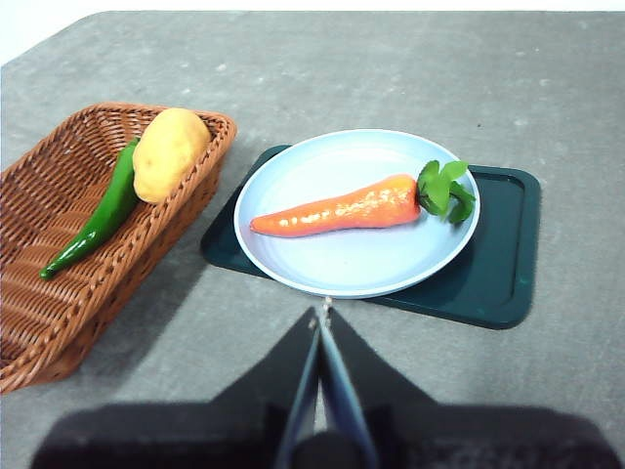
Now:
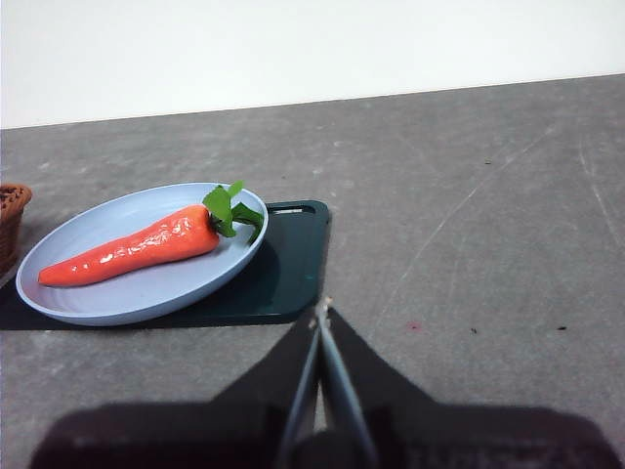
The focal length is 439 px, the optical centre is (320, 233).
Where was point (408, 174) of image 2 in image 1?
out of view
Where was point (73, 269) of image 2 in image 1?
[283, 222]
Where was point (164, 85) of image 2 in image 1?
out of view
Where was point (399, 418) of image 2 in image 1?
on the gripper
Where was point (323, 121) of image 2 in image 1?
[525, 43]
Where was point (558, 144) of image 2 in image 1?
out of view
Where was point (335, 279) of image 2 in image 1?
[549, 286]
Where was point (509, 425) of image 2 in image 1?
on the gripper
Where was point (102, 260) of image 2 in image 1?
[309, 218]
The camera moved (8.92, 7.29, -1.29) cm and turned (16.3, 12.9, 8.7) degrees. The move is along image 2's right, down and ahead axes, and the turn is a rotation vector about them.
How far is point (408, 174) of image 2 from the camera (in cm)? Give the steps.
Same point in image 1: out of view, so can't triangulate
Estimated depth ≈ 46.7 cm
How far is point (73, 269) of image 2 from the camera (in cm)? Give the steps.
Same point in image 1: (283, 222)
Lens distortion: small
With the camera's turn undone = (283, 222) rotated by (-16.3, -12.9, -8.7) degrees = (185, 366)
Disparity in x = 185 - 73 = 112 px
Pixels from centre = 185 - 320 = -135 px
Depth = (focal length × move right - pixels from centre × move ahead) / disparity = (439 × 8.92 - (-135) × (-1.29)) / 112 = (3915.88 - 174.15) / 112 = 3741.73 / 112 = 33.4 cm
